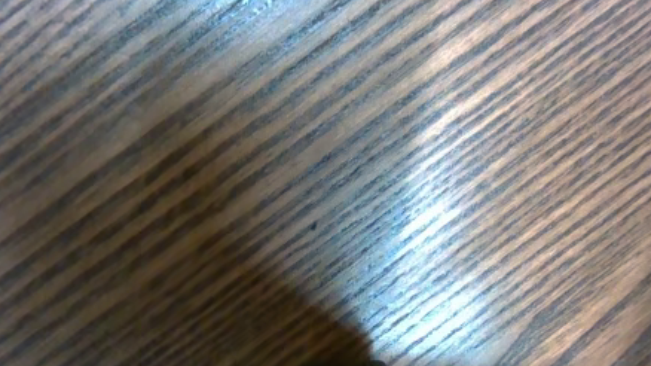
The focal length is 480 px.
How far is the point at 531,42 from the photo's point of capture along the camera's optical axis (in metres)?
0.088

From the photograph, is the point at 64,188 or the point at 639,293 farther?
the point at 639,293

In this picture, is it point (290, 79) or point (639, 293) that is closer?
point (290, 79)

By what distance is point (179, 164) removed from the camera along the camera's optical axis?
81mm

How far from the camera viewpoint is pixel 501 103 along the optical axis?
0.292 ft

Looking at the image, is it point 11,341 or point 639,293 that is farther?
point 639,293

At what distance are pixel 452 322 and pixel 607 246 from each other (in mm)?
37

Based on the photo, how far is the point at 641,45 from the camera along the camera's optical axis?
0.092 m

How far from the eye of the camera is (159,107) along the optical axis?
0.079m

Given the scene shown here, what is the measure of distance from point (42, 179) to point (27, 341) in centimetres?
2.9

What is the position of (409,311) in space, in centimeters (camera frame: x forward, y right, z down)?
(9.4, 1.7, 2.6)

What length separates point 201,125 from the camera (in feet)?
0.265

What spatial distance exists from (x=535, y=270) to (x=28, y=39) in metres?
0.099

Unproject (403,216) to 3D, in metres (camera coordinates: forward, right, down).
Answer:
(0.090, 0.015, 0.006)

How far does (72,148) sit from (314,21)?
0.144 feet

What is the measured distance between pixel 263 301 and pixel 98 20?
2.11 inches

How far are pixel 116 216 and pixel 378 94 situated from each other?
49 mm

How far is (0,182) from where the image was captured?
7.7 centimetres

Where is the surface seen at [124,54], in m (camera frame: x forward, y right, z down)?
(0.077, -0.031, -0.020)

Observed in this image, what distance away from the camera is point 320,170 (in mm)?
86

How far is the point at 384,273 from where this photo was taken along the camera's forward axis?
0.301ft
